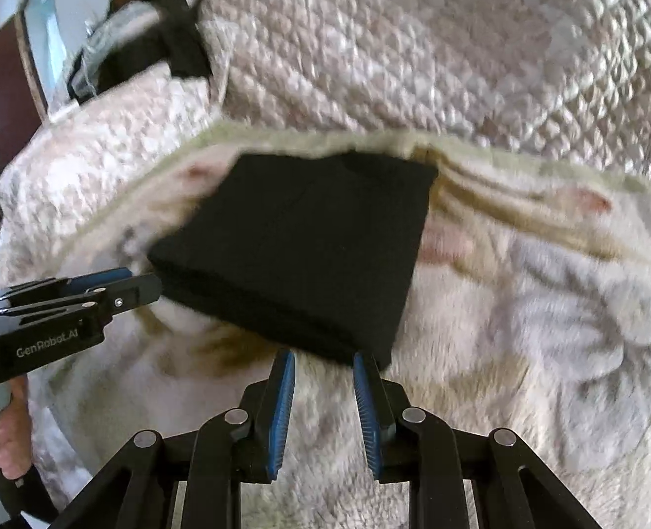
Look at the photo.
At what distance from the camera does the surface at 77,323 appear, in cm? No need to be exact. about 10 cm
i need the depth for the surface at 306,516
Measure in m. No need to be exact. about 0.09 m
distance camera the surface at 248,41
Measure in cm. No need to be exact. about 43 cm
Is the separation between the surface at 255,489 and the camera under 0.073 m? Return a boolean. false
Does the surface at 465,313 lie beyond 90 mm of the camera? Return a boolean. true
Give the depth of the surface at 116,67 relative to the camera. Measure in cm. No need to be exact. about 41 cm
